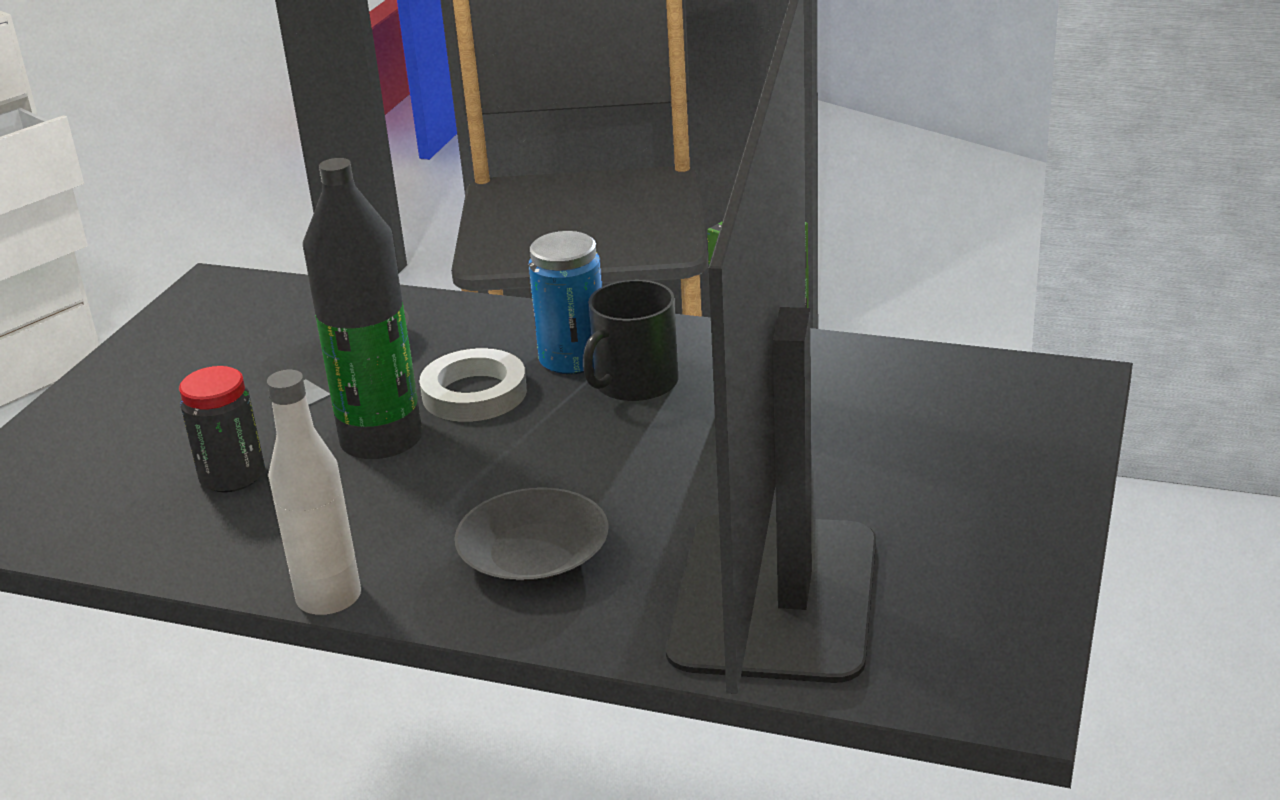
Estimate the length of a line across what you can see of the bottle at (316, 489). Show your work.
Actual span ≈ 6.0 cm
Opposite edges: (273, 498), (341, 484)
Span in the image = √((341 - 273)² + (498 - 484)²) = 69 px
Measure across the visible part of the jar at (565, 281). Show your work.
Actual span ≈ 15.7 cm
Opposite edges: (561, 231), (573, 373)
Span in the image = √((573 - 561)² + (373 - 231)²) = 143 px
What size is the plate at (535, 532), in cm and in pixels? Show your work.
Actual span ≈ 14.4 cm
Opposite edges: (455, 543), (607, 524)
Span in the image = √((607 - 455)² + (543 - 524)²) = 153 px
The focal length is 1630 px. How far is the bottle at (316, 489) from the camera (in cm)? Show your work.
Depth = focal length · actual span / span in the image = 1630 · 6.0 / 69 = 141.7 cm
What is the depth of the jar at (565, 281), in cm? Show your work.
Depth = focal length · actual span / span in the image = 1630 · 15.7 / 143 = 179.0 cm
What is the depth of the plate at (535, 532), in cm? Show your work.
Depth = focal length · actual span / span in the image = 1630 · 14.4 / 153 = 153.4 cm
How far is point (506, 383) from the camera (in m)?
1.75
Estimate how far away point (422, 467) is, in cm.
166.6
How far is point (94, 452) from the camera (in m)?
1.73
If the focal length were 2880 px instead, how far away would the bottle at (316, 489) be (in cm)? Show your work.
Depth = focal length · actual span / span in the image = 2880 · 6.0 / 69 = 250.4 cm
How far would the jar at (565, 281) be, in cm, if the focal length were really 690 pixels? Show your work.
Depth = focal length · actual span / span in the image = 690 · 15.7 / 143 = 75.8 cm
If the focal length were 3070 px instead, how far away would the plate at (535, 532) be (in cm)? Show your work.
Depth = focal length · actual span / span in the image = 3070 · 14.4 / 153 = 288.9 cm
